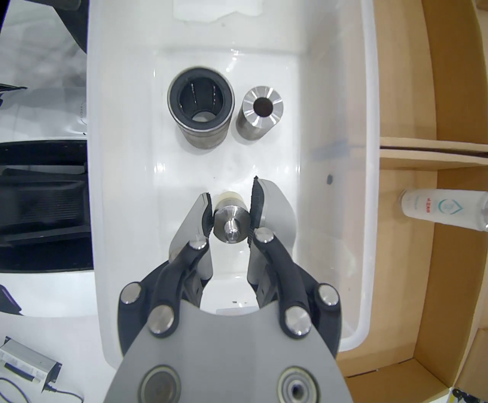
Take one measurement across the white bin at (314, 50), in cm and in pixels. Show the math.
Real span ≈ 19.2 cm
Edges: (89, 183), (377, 183)
Span in pixels = 377 − 89 = 288 px
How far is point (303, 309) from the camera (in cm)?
5.8
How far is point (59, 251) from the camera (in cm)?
48.2
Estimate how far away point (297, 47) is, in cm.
19.9
